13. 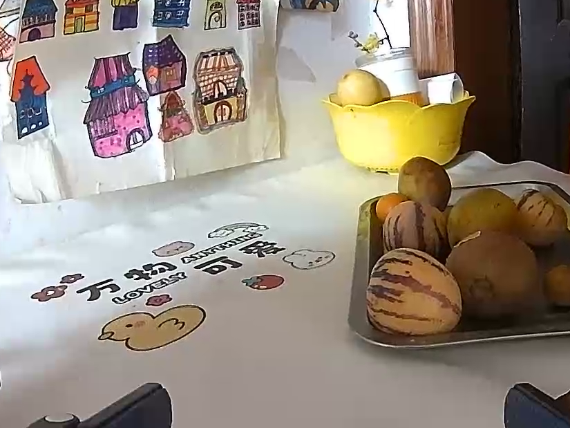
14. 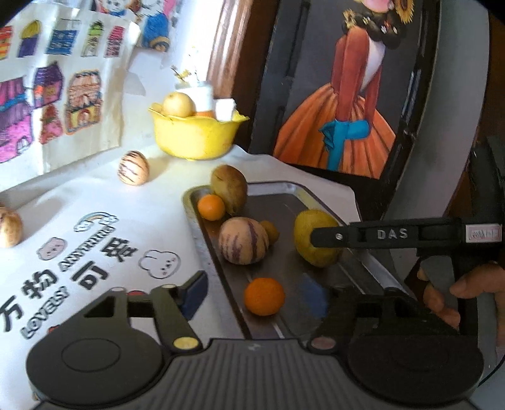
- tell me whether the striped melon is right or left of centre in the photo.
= left
